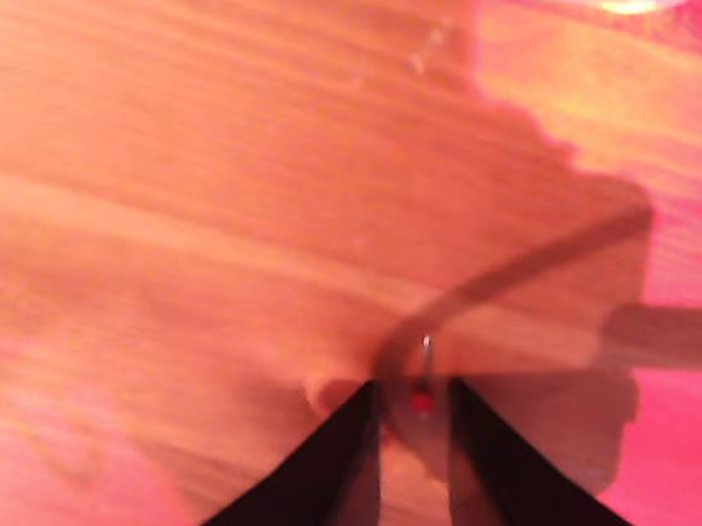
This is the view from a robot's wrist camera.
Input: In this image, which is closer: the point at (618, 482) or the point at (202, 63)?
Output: point at (202, 63)
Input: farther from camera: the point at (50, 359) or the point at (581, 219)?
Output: point at (50, 359)
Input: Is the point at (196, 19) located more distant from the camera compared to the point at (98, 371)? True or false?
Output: False.
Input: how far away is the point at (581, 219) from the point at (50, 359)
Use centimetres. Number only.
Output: 9.8
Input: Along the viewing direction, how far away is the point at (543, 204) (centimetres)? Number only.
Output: 11.5
